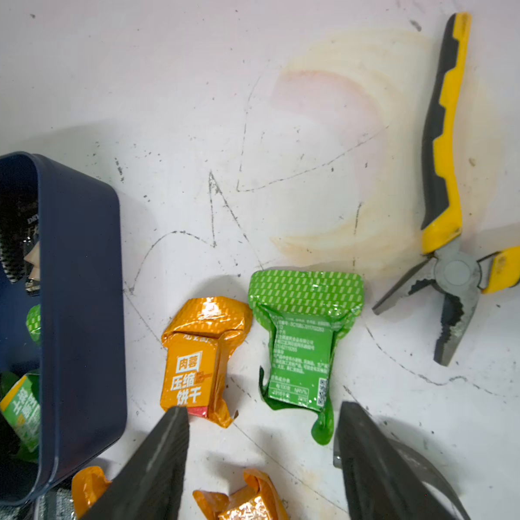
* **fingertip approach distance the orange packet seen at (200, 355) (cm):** 7.0
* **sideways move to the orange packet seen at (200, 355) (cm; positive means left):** +3.7
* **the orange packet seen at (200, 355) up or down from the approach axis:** down
